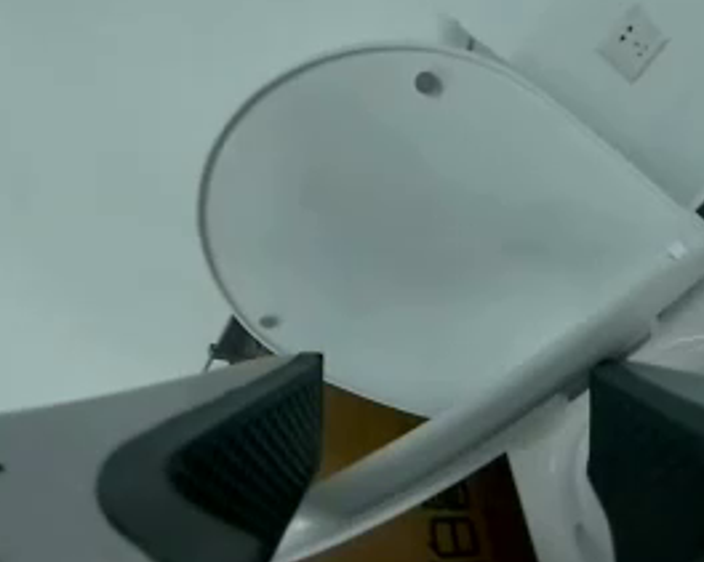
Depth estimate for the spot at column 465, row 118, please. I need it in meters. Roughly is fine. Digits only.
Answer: 0.25
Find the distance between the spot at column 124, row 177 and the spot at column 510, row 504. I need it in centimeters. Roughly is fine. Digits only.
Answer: 73
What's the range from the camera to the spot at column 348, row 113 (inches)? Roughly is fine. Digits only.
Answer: 10
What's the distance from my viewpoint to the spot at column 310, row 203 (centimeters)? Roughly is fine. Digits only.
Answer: 31
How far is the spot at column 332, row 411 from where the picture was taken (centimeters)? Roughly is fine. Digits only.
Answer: 56
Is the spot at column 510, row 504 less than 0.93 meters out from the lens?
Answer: Yes
